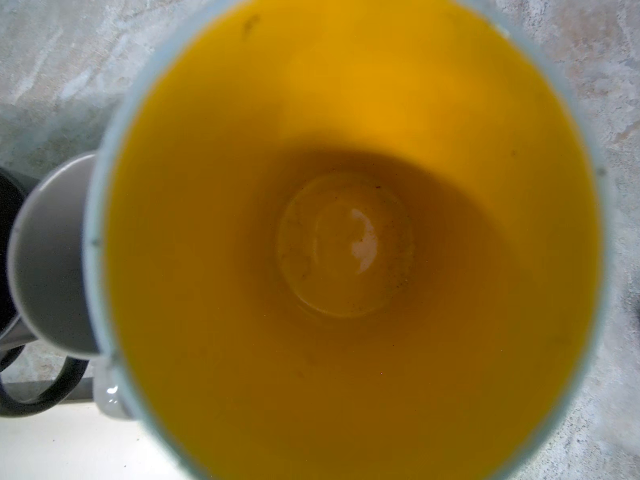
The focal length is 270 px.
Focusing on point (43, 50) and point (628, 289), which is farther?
point (43, 50)

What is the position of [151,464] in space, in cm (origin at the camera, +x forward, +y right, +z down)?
(22.4, -12.5, 15.9)

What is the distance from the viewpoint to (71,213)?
13.6cm

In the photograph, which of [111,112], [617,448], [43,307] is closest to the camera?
[43,307]

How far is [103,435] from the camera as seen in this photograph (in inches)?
9.13

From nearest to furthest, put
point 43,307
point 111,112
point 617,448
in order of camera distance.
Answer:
1. point 43,307
2. point 617,448
3. point 111,112

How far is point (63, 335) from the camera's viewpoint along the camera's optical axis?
4.87 inches

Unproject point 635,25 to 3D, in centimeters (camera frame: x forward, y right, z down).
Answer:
(19.4, 26.6, -17.1)

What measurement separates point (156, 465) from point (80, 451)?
61 millimetres

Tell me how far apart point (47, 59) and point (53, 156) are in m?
0.087

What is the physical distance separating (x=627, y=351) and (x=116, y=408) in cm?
32.2

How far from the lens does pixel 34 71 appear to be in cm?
27.7

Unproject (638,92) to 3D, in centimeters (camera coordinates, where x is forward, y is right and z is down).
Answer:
(18.9, 26.2, -11.4)

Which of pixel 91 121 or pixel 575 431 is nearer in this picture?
pixel 575 431

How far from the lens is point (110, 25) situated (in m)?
0.270

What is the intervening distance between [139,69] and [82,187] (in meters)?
0.187

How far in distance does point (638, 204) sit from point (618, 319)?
3.40 inches

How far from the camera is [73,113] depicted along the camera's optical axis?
0.267 metres

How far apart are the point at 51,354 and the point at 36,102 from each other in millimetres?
207

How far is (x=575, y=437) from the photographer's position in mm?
178

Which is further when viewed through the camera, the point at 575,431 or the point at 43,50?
the point at 43,50

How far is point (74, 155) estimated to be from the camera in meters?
0.263

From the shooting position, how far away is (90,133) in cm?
26.3
